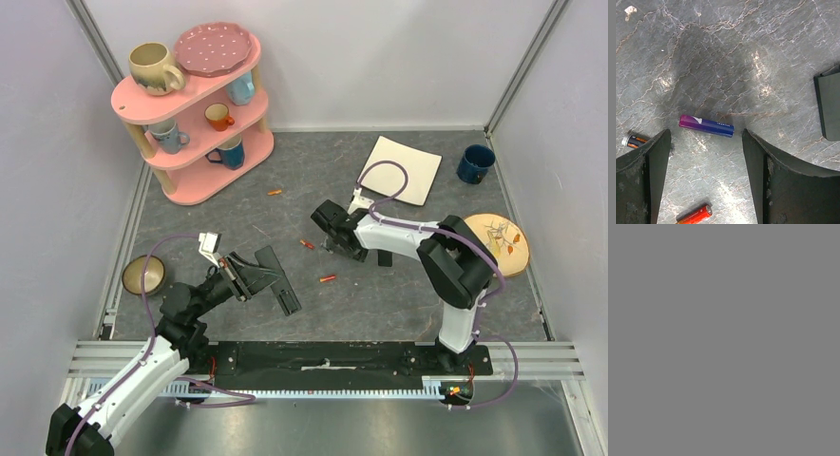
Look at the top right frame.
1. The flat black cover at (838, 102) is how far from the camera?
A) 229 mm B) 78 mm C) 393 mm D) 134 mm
D)
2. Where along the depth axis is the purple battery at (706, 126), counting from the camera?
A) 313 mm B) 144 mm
B)
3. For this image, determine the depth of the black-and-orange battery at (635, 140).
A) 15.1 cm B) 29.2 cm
A)
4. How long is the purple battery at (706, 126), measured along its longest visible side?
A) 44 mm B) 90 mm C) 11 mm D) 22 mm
A)
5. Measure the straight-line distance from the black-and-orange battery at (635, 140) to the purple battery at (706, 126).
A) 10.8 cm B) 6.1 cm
B)
